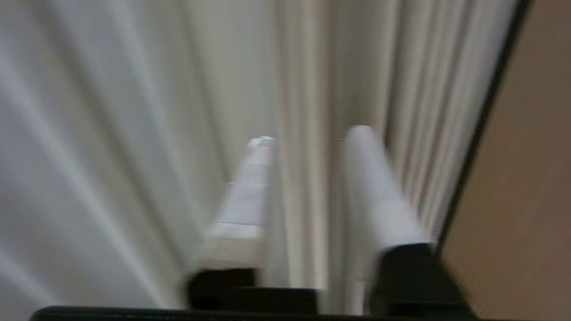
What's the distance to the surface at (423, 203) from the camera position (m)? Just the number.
0.650

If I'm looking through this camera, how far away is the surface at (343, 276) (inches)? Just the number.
28.9

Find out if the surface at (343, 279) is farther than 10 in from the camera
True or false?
true

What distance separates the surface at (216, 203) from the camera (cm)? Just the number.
60.6

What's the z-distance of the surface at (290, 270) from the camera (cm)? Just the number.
71.7

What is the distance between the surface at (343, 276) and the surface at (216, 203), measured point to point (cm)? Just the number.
37.9

